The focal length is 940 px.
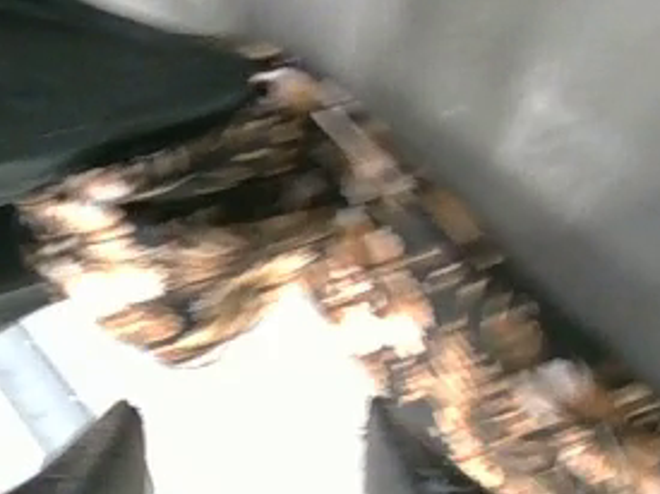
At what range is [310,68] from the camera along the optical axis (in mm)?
158

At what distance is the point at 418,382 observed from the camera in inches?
6.32

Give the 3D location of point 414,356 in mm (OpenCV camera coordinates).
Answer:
(14, 18, 157)

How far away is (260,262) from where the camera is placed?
0.483ft

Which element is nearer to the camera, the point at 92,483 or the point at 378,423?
the point at 92,483

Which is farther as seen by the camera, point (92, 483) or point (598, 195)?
point (598, 195)

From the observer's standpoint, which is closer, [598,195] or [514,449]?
[598,195]

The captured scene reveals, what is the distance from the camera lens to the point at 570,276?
133mm

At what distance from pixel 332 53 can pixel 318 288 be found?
4.1cm

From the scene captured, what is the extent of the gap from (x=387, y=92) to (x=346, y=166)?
0.013 metres

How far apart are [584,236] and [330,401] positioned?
93 millimetres

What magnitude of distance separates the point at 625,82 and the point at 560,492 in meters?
0.063

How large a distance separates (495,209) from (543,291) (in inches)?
0.54

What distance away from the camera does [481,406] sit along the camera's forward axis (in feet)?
0.485

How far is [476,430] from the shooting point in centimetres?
15.2

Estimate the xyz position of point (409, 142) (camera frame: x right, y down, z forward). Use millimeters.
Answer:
(12, -16, 147)

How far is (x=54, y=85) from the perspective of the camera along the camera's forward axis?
0.140 m

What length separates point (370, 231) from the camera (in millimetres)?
149

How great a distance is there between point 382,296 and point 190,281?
0.102 ft

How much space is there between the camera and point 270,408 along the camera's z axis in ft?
0.767

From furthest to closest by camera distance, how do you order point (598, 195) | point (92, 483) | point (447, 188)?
point (447, 188) → point (598, 195) → point (92, 483)

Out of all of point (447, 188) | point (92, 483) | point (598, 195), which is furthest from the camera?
point (447, 188)

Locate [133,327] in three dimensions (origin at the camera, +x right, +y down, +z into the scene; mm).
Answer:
(-33, 13, 154)
